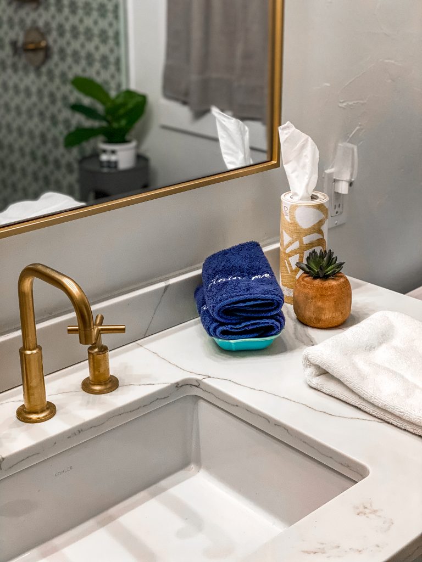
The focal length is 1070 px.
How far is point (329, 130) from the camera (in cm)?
181.6
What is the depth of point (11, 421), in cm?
143.3
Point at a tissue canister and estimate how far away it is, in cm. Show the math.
Pixel: (300, 236)
Opposite edges: (285, 301), (314, 191)
Size in pixels = sqrt((314 - 285)**2 + (301 - 191)**2) = 114 px
Actual size ~ 18.0 cm
Distance from the camera = focal length * actual size / size in pixels = 1070 * 18.0 / 114 = 168.9 cm
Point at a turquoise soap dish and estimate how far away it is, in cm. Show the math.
Pixel: (246, 343)
Opposite edges: (217, 345), (278, 336)
Size in pixels = sqrt((278 - 217)**2 + (345 - 336)**2) = 62 px
Actual size ~ 9.0 cm
Distance from the camera = focal length * actual size / size in pixels = 1070 * 9.0 / 62 = 155.3 cm
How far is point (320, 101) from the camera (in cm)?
178.2
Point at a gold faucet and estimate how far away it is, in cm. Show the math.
Pixel: (34, 351)
Opposite edges: (52, 416), (57, 271)
Size in pixels = sqrt((57 - 52)**2 + (416 - 271)**2) = 145 px
Actual size ~ 19.2 cm
Distance from the camera = focal length * actual size / size in pixels = 1070 * 19.2 / 145 = 141.7 cm
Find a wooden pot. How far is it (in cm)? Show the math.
Pixel: (322, 300)
Opposite edges: (293, 301), (351, 300)
Size in pixels = sqrt((351 - 293)**2 + (301 - 300)**2) = 58 px
Actual size ~ 8.9 cm
Distance from the camera = focal length * actual size / size in pixels = 1070 * 8.9 / 58 = 164.2 cm
